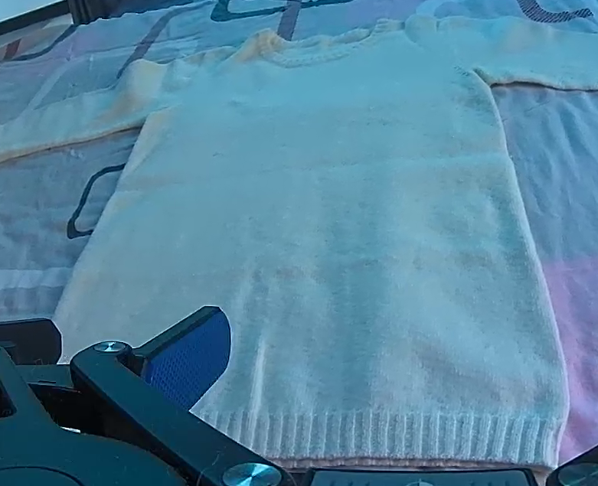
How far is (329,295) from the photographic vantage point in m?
0.392

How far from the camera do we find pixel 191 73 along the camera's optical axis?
2.320 feet

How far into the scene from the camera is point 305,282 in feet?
1.332

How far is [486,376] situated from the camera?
0.315 meters

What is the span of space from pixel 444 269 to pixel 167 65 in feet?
1.701

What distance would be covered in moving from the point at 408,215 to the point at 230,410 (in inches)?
7.86

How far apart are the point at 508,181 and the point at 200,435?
1.341 ft

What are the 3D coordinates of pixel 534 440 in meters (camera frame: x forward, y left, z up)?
(0.277, -0.121, -0.110)

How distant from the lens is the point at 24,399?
0.076 meters

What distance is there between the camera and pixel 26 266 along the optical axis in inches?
19.48

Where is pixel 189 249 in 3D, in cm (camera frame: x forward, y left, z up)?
(46.1, 8.9, -0.6)

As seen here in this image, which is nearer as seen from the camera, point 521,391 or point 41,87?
point 521,391

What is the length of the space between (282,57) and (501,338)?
0.479 m

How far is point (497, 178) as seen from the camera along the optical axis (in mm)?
438

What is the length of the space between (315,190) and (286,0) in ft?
1.603

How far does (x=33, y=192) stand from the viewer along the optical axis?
589 mm

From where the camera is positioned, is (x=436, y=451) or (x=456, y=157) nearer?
(x=436, y=451)

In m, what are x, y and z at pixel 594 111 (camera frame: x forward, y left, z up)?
(0.480, -0.278, 0.123)

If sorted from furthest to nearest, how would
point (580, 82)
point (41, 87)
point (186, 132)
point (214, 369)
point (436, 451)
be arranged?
point (41, 87) > point (186, 132) > point (580, 82) > point (436, 451) > point (214, 369)

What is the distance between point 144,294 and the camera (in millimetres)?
433

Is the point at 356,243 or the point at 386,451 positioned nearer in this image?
the point at 386,451

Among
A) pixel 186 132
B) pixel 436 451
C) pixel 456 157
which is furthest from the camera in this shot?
pixel 186 132

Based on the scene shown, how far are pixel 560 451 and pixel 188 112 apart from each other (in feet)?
1.669
